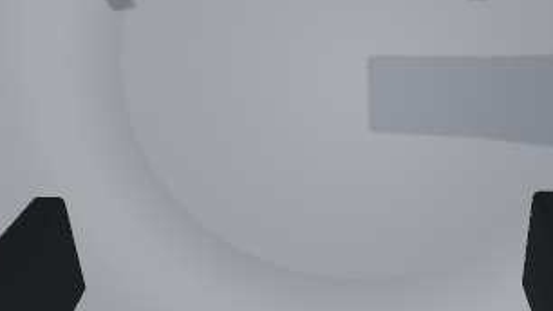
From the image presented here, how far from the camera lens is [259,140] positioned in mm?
186

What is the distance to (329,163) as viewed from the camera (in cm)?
18.8

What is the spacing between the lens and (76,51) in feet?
0.57

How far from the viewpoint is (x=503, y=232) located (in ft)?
0.64

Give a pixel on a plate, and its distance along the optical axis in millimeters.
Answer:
(360, 65), 173 millimeters

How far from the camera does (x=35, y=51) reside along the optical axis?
17.2cm

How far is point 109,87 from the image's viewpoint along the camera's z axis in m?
0.18
